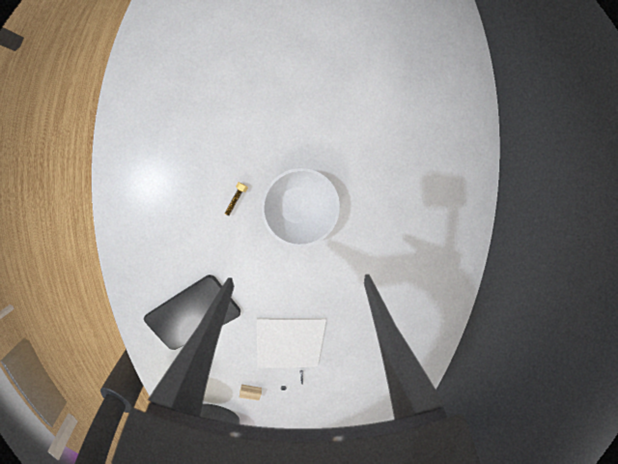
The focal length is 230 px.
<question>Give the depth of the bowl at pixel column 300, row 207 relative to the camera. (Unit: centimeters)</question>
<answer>28.1 centimeters.</answer>
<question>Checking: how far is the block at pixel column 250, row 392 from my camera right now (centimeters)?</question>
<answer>32.3 centimeters.</answer>
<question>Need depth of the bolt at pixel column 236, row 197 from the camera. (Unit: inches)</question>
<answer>10.2 inches.</answer>
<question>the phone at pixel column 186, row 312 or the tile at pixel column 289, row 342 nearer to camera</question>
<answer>The phone.</answer>
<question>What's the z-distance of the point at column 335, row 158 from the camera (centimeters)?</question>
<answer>27.9 centimeters.</answer>
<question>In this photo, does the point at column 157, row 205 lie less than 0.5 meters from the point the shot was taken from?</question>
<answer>Yes.</answer>
